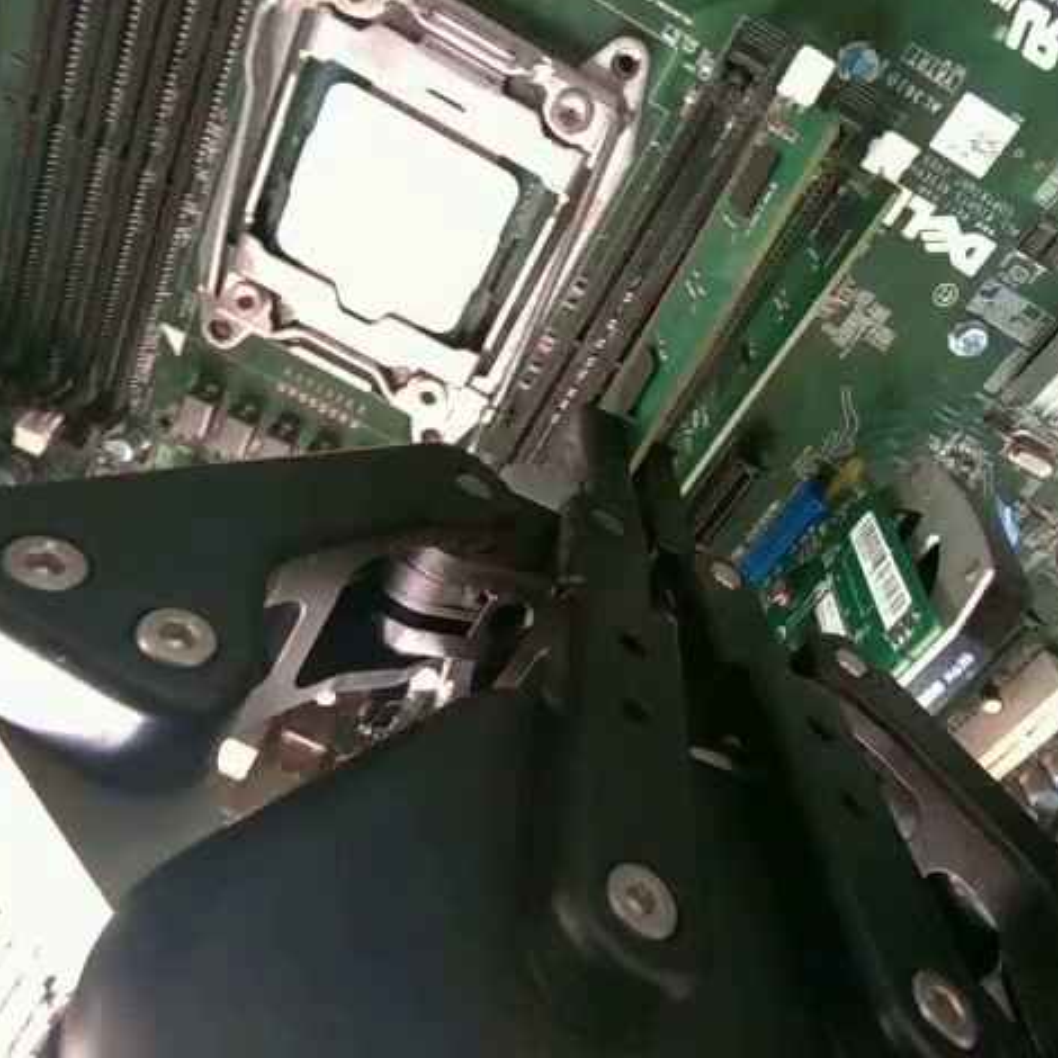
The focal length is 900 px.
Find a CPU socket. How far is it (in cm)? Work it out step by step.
Pixel: (424, 169)
Edge pixels: (229, 158), (581, 254)
Apparent size = √((581 - 229)² + (254 - 158)²) = 365 px
Real size ≈ 7.7 cm
Depth = focal length × real size / apparent size = 900 × 7.7 / 365 = 19.0 cm
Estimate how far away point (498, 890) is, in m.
0.069
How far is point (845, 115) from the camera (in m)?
0.173
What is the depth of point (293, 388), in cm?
21.7
